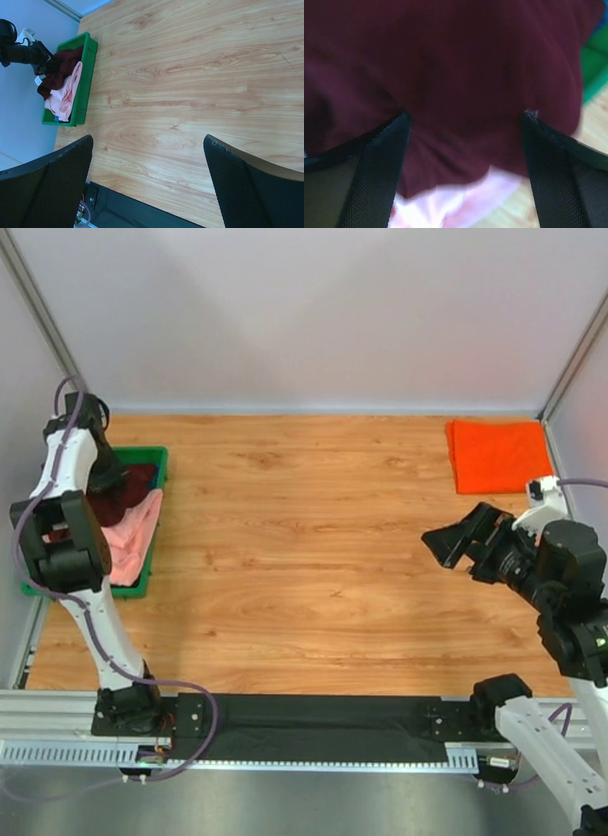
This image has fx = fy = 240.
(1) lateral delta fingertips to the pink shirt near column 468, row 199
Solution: Right: 0.3 centimetres.
